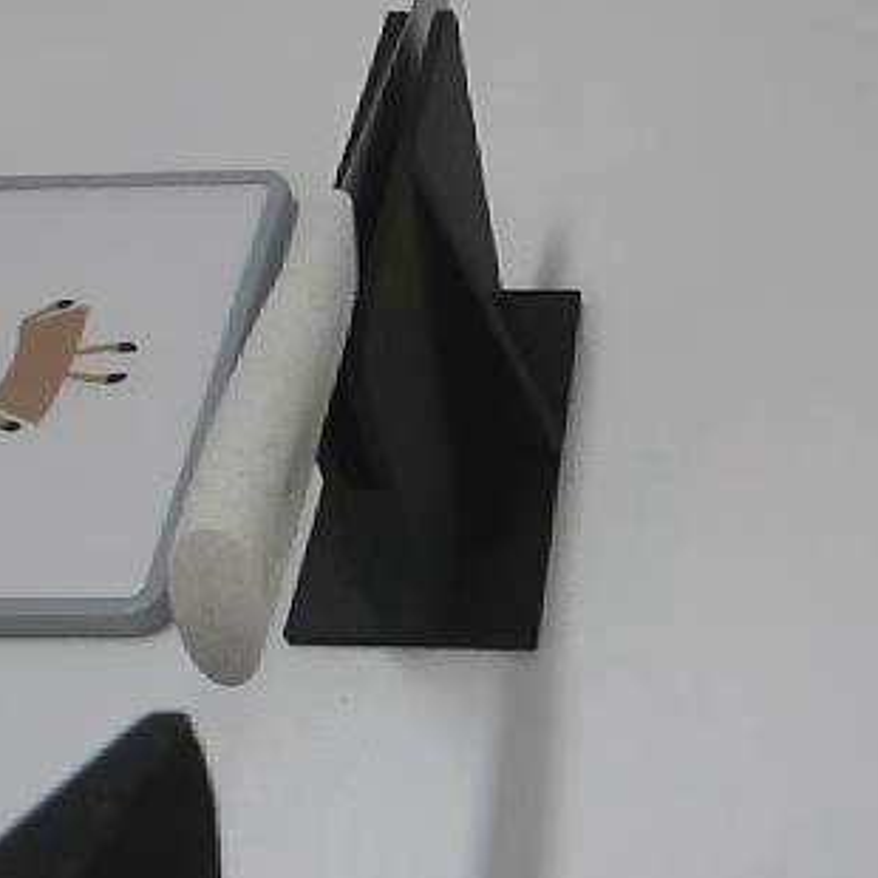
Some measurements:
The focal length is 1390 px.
how wide the handle is?
1: 2 cm
2: 4 cm
3: 6 cm
4: 10 cm
Answer:
1
